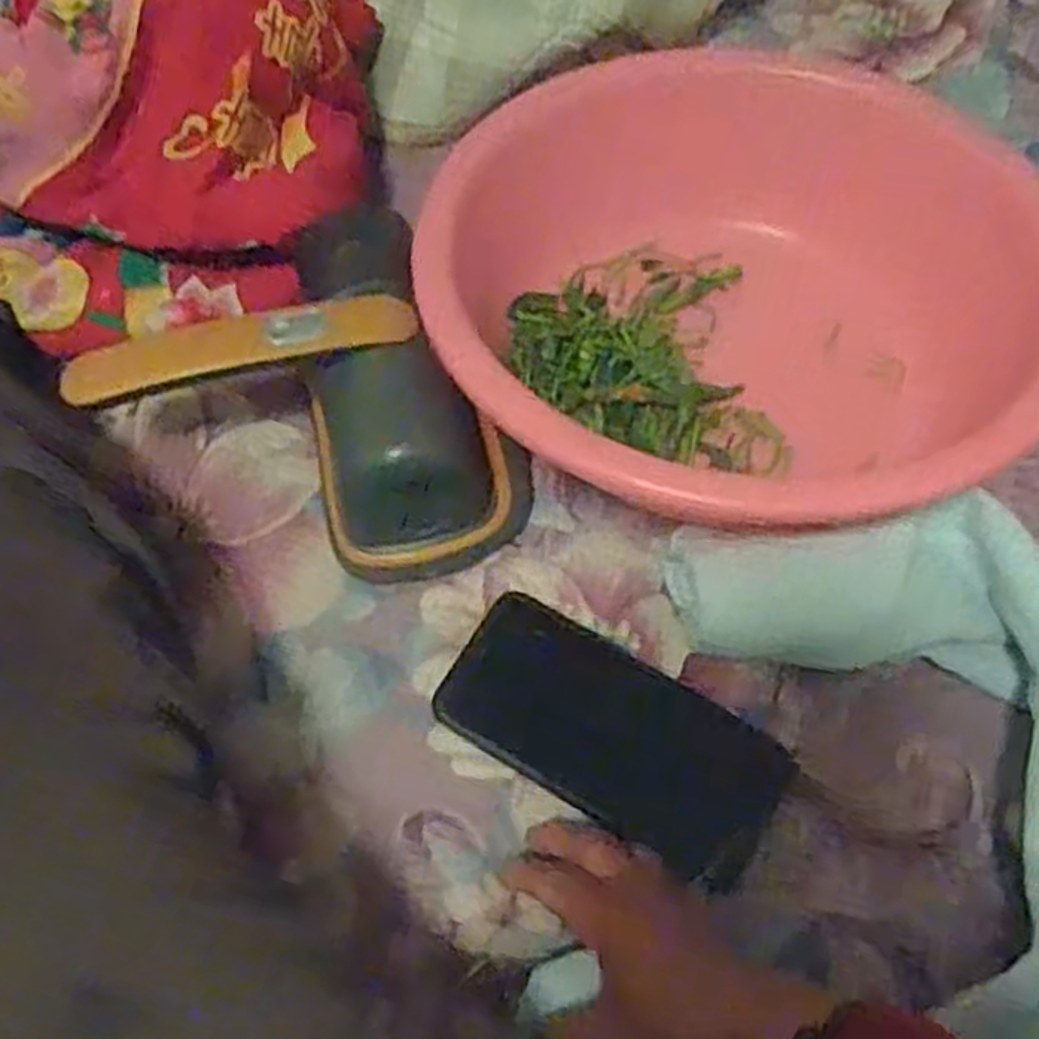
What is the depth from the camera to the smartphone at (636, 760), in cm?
50.4
